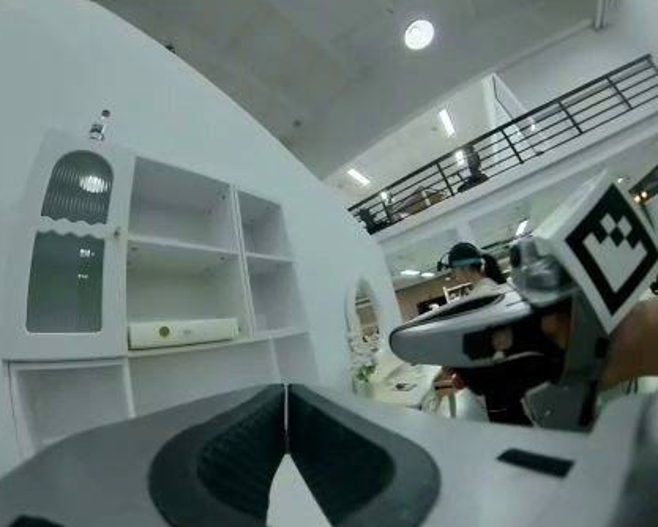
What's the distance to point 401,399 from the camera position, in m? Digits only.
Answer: 1.289
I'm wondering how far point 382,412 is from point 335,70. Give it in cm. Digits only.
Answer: 551.9
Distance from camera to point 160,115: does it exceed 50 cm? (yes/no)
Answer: yes
